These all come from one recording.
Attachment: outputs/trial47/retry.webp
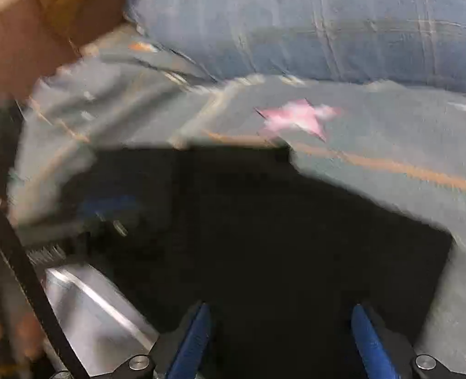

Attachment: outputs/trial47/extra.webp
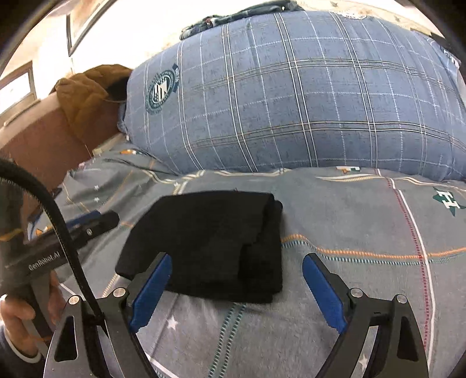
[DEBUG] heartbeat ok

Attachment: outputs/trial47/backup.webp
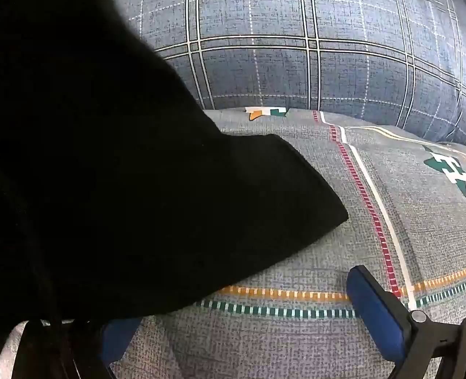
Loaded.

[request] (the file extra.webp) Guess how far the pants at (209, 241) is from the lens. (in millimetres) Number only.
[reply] 181
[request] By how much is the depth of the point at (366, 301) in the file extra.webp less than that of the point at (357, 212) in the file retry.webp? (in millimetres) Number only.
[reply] 92
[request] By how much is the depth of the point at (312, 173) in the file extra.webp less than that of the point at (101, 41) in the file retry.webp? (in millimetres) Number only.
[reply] 235
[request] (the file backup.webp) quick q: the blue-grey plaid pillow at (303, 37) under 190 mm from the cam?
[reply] no
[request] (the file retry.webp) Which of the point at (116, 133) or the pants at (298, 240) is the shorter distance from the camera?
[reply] pants at (298, 240)
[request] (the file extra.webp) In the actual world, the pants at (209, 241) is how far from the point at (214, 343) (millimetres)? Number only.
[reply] 111
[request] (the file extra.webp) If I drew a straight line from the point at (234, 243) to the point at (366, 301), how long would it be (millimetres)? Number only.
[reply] 126
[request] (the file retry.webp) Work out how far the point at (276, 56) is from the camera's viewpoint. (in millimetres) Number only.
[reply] 447
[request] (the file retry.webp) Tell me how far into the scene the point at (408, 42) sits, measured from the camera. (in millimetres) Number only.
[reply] 308
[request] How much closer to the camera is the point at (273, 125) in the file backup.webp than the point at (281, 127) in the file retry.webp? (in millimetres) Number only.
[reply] 58
